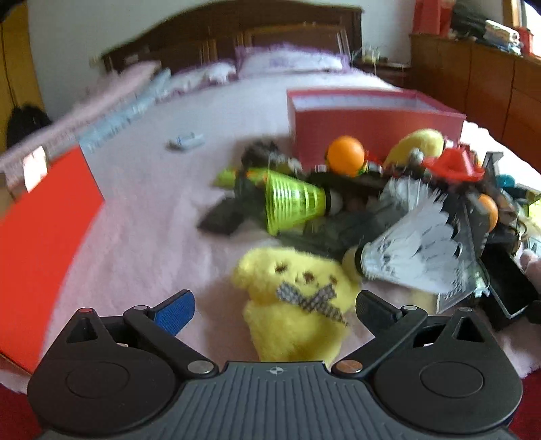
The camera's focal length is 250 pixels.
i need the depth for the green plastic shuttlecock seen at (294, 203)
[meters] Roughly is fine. Its depth is about 0.24 m.
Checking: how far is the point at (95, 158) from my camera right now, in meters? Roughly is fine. The depth is 0.62 m.
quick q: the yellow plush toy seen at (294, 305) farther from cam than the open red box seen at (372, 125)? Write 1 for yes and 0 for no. 0
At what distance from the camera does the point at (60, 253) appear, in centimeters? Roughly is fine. Approximately 24 cm.
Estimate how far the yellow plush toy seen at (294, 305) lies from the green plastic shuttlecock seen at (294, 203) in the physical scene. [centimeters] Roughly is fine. 12 cm
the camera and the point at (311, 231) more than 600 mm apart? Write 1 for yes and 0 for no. 0
